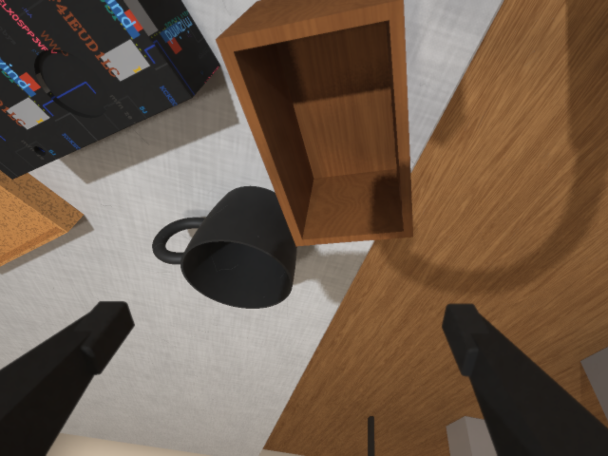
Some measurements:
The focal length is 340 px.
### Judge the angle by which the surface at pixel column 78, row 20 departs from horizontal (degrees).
0 degrees

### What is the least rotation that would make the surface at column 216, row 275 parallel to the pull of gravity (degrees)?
4 degrees

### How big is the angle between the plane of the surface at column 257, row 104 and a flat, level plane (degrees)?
89 degrees

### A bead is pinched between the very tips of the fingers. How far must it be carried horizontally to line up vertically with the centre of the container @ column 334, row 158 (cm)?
1.5 centimeters

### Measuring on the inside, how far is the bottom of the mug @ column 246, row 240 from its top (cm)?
6.2 centimeters

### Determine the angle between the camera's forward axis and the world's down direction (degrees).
45 degrees

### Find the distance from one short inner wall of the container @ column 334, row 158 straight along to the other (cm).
11.5 centimeters

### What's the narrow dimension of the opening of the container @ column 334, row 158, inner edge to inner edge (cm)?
6.5 centimeters

